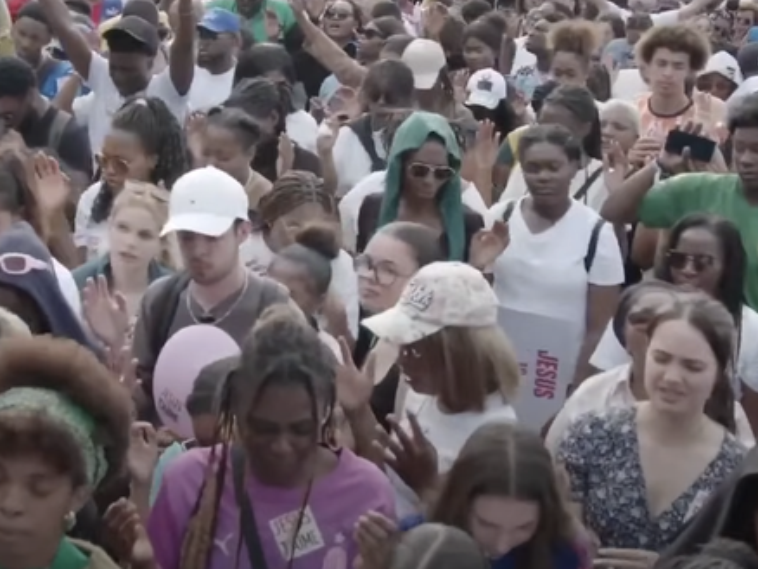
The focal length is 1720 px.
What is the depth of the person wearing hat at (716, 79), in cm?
895.3
